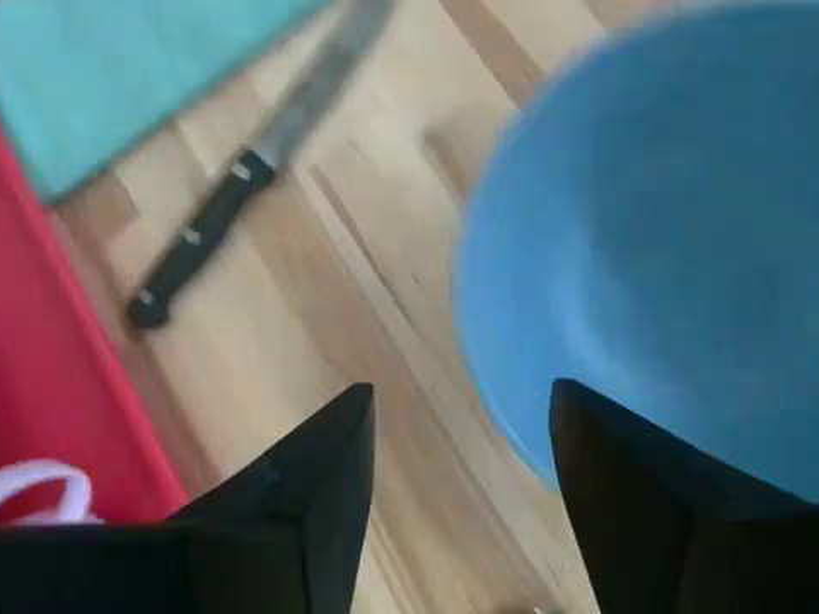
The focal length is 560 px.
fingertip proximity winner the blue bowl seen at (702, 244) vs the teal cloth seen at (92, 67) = the blue bowl
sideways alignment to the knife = left by 77 millimeters
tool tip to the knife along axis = 166 millimeters
